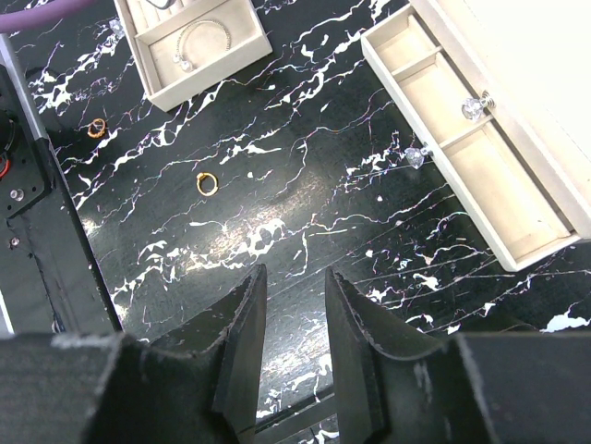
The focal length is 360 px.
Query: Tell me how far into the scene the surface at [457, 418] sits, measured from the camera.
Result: 3.4cm.
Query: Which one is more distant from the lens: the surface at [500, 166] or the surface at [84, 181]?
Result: The surface at [84, 181].
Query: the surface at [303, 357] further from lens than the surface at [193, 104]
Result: No.
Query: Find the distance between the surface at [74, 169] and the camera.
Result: 41.2cm.
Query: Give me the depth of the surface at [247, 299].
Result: 10.5cm.
